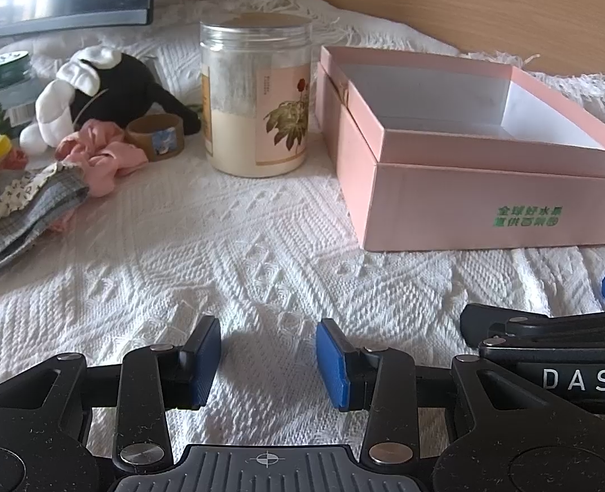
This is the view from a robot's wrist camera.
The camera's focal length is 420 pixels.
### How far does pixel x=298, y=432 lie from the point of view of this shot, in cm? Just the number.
14.2

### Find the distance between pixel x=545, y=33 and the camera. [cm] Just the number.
36.5

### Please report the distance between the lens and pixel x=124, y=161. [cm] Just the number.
26.5

